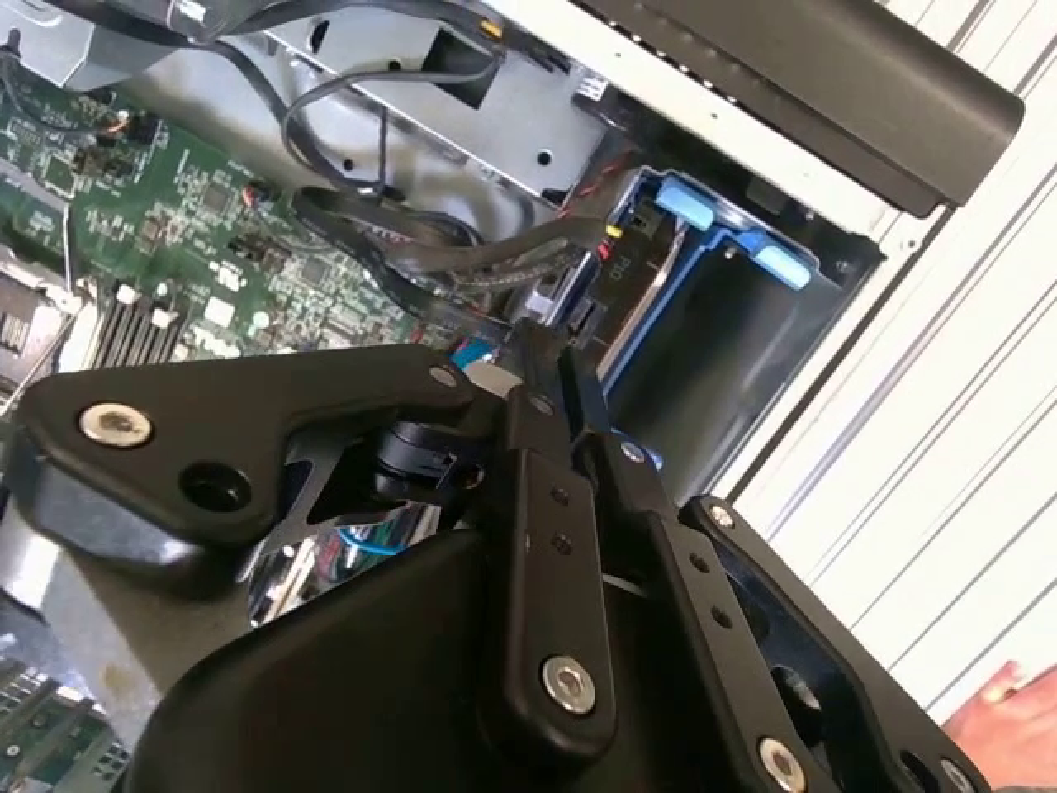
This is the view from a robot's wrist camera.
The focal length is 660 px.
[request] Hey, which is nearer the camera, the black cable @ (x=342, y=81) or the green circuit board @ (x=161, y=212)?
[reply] The black cable
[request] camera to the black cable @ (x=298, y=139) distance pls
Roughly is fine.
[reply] Roughly 13 inches
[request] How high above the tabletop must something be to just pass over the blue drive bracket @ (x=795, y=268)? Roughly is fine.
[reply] Roughly 6 inches
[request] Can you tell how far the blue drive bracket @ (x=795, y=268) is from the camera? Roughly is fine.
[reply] Roughly 7 inches
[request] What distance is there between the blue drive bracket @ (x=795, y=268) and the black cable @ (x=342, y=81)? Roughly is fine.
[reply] Roughly 7 inches
